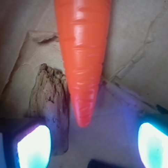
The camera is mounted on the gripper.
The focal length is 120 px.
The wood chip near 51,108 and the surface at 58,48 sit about 1.6in from each other.
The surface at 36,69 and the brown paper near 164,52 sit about 3.3in from each other.
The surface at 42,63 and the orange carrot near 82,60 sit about 1.5in from each other.
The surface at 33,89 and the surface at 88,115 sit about 1.7in from each other.
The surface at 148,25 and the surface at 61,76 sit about 2.4in from each other.
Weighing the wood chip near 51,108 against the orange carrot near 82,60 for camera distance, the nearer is the orange carrot.
